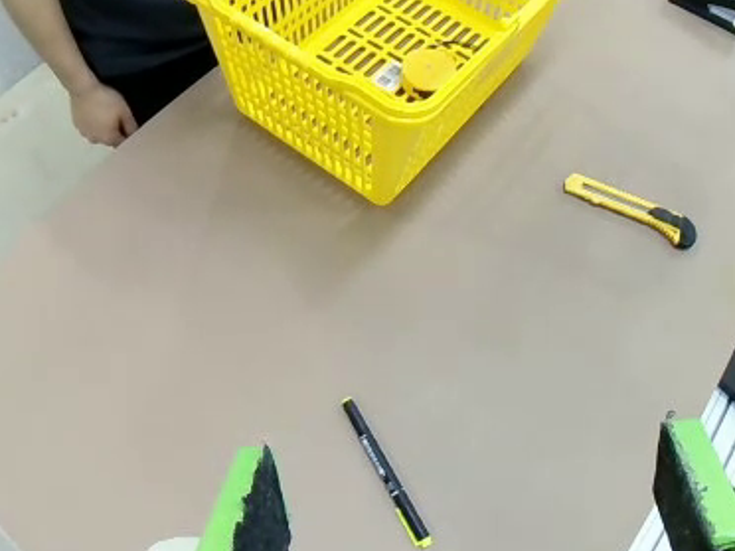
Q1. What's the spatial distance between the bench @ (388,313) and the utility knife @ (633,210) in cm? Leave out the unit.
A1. 27.1

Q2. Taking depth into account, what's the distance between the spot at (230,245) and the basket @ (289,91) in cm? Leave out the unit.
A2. 15.1

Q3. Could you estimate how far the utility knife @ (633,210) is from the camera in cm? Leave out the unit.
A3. 67.7

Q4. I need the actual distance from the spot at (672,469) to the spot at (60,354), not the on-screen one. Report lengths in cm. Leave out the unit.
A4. 56.2

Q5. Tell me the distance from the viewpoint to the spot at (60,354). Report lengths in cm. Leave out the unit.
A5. 58.0

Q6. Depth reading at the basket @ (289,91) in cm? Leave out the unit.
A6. 57.4

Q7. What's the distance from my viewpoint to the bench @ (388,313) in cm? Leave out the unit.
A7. 61.9

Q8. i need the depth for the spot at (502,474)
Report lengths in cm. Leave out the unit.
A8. 56.3

